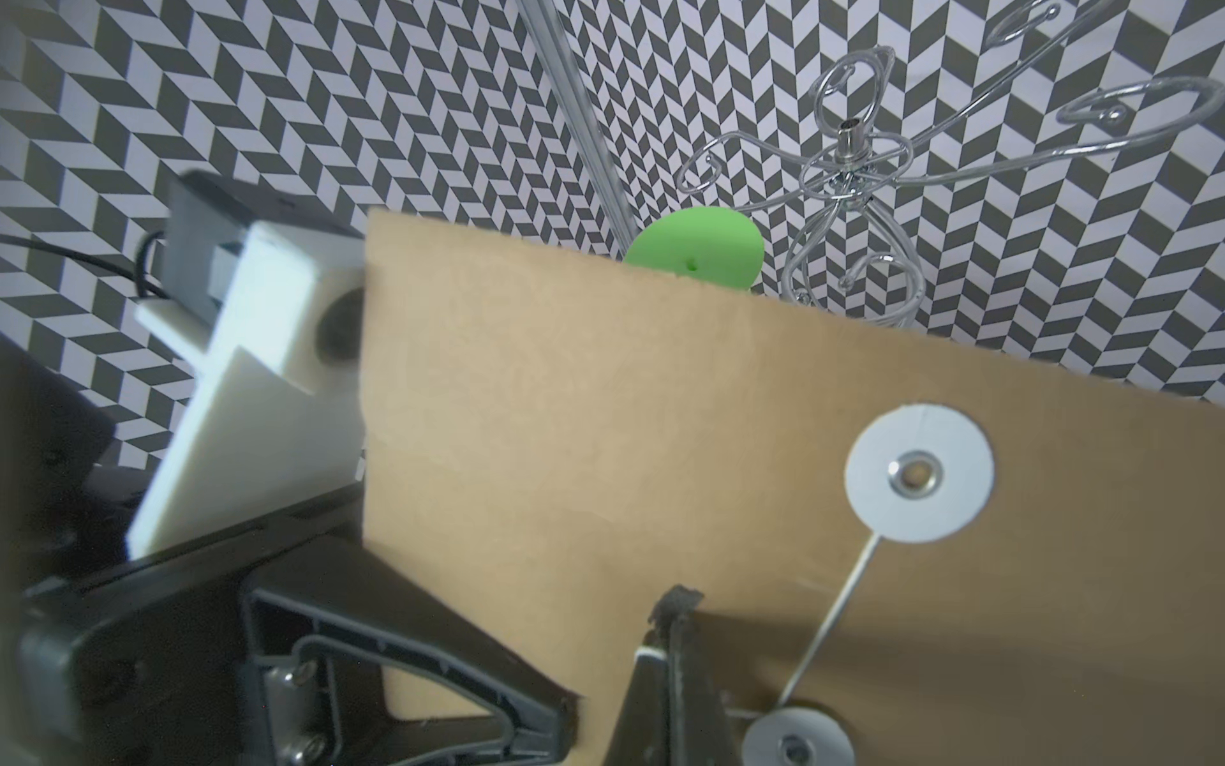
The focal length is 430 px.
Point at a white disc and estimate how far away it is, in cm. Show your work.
Pixel: (920, 464)
Opposite edges: (919, 404), (919, 542)
Span in the image = 542 - 404 = 138 px
True span ≈ 2.4 cm
Distance = focal length × true span / span in the image = 430 × 2.4 / 138 = 7.5 cm
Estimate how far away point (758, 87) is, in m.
0.447
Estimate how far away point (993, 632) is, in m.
0.080
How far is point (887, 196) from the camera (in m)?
0.433
